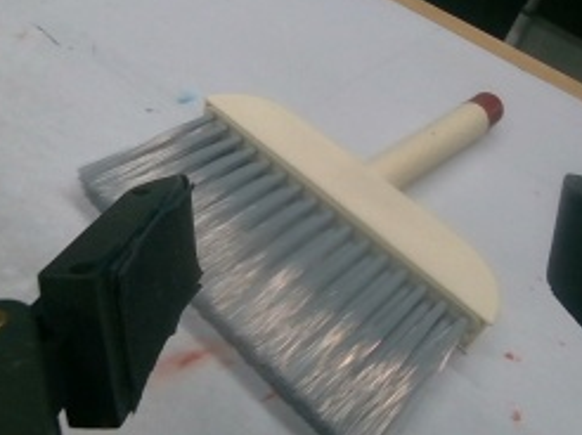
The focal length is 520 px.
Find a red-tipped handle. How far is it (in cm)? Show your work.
Pixel: (448, 131)
Opposite edges: (429, 123), (450, 157)
Span in the image = sqrt((450 - 429)**2 + (157 - 123)**2) = 40 px
True span ~ 2.2 cm
Depth = focal length * true span / span in the image = 520 * 2.2 / 40 = 28.6 cm
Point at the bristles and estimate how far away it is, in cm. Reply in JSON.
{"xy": [325, 294], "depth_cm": 19.2}
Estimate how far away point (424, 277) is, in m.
0.202
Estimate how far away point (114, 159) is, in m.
0.213
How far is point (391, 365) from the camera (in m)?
0.176
